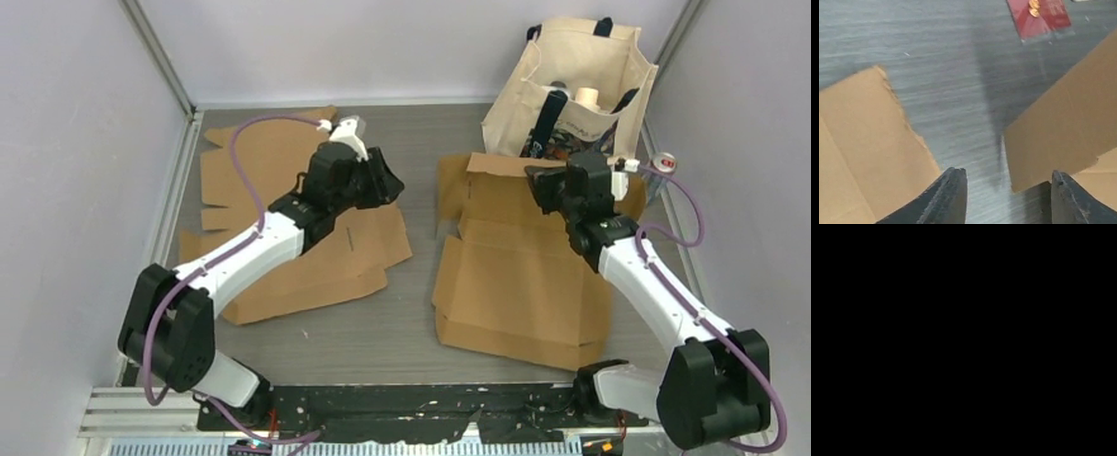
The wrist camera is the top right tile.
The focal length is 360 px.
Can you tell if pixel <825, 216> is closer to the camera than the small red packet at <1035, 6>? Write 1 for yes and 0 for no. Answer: 1
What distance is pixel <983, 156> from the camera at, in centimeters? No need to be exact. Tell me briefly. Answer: Pixel <983, 156> sits 33 cm from the camera.
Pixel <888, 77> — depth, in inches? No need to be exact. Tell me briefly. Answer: The estimated depth of pixel <888, 77> from the camera is 12 in.
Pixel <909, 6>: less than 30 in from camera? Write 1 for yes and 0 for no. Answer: 1
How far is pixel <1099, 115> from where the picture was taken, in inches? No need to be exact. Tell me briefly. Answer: Looking through the camera, pixel <1099, 115> is about 8 in away.
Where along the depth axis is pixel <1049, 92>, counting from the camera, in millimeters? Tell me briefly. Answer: The distance between the lens and pixel <1049, 92> is 264 mm.
